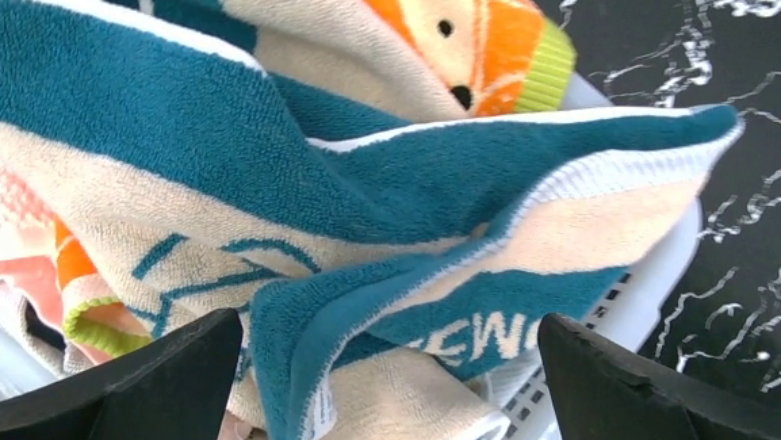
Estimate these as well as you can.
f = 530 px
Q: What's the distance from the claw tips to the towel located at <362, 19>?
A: roughly 0.132m
